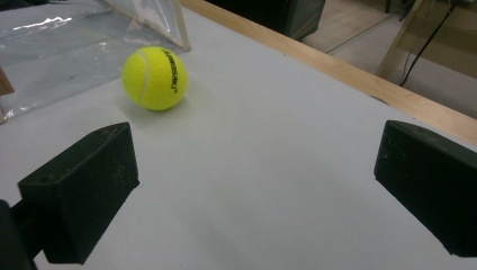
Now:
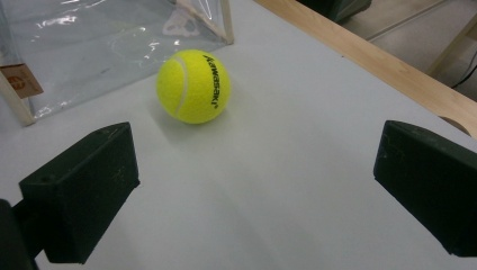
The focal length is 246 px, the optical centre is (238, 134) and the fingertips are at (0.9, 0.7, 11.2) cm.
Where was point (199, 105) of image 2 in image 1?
[161, 89]
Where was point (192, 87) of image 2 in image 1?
[153, 73]
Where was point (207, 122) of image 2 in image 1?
[169, 108]
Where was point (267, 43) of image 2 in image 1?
[220, 48]
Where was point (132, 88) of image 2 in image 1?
[99, 89]
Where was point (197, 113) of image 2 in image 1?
[160, 96]
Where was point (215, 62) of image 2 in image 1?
[172, 54]
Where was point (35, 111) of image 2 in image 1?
[6, 112]
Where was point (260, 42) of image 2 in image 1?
[214, 48]
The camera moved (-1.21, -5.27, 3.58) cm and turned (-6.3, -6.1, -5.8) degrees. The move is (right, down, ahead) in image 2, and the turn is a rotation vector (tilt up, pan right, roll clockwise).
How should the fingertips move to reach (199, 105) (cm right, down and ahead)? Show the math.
Same point in image 1: (161, 89)
Lens distortion: small
Corrected for the turn = (161, 89) rotated by (6.3, 6.1, 5.8) degrees = (193, 56)
Parallax in y = 56 − 105 = -49 px
Pixels from centre = 56 − 134 = -78 px
Depth = (focal length × move down − pixels from centre × move ahead) ÷ parallax = (246 × (-5.27) − (-78) × 3.58) ÷ (-49) = (-1296.42 − (-279.24)) ÷ (-49) = -1017.18 ÷ (-49) = 20.8 cm
Right of the camera = (x − centre x) × depth ÷ focal length = (199 − 238) × 20.8 ÷ 246 = -3.3 cm
Down from the camera = (y − centre y) × depth ÷ focal length = (105 − 134) × 20.8 ÷ 246 = -2.5 cm
From the fingertips = (right, down, depth) − fingertips = (-3.3, -2.5, 20.8) − (0.9, 0.7, 11.2) = (-4.2, -3.2, 9.6) cm
Would the fingertips close on that exact spot? no
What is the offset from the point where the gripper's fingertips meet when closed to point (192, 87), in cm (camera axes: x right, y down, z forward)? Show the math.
Same point in image 1: (153, 73)
Lens distortion: small
Corrected for the turn = (153, 73) rotated by (6.3, 6.1, 5.8) degrees = (187, 39)
Parallax in y = 39 − 87 = -48 px
Pixels from centre = 39 − 134 = -95 px
Depth = (focal length × move down − pixels from centre × move ahead) ÷ parallax = (246 × (-5.27) − (-95) × 3.58) ÷ (-48) = (-1296.42 − (-340.1)) ÷ (-48) = -956.32 ÷ (-48) = 19.9 cm
Right of the camera = (x − centre x) × depth ÷ focal length = (192 − 238) × 19.9 ÷ 246 = -3.7 cm
Down from the camera = (y − centre y) × depth ÷ focal length = (87 − 134) × 19.9 ÷ 246 = -3.8 cm
From the fingertips = (right, down, depth) − fingertips = (-3.7, -3.8, 19.9) − (0.9, 0.7, 11.2) = (-4.6, -4.5, 8.7) cm
Would the fingertips close on that exact spot? no
